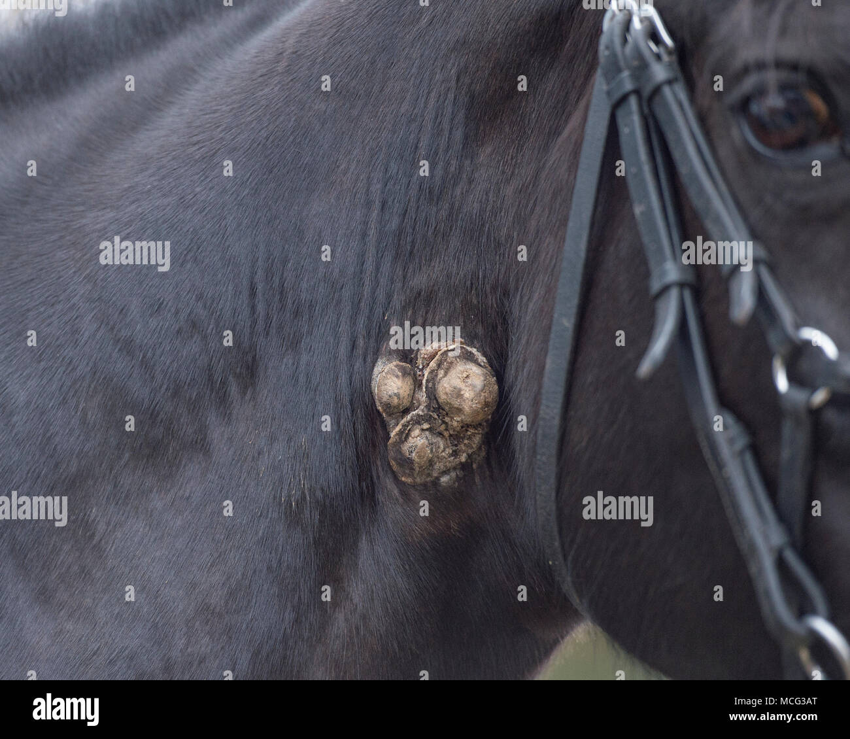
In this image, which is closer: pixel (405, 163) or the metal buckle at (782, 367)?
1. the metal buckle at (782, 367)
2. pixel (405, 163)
1.

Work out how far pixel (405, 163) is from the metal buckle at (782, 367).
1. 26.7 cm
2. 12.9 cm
1.

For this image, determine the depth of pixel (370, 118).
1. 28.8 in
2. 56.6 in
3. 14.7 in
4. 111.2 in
1.

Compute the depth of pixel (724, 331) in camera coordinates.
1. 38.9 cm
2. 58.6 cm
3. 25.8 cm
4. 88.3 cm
2.

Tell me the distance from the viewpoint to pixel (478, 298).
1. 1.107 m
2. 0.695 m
2.

